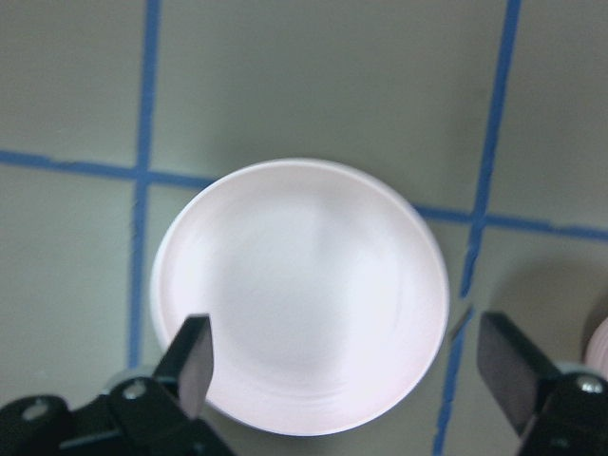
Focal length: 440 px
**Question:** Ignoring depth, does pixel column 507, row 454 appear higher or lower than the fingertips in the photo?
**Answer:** lower

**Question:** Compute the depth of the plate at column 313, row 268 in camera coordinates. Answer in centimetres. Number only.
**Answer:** 36.3

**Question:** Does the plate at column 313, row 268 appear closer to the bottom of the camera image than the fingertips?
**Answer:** no

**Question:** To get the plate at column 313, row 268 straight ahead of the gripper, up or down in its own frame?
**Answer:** down

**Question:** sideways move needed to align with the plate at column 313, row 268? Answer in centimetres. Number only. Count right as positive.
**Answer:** -1.4

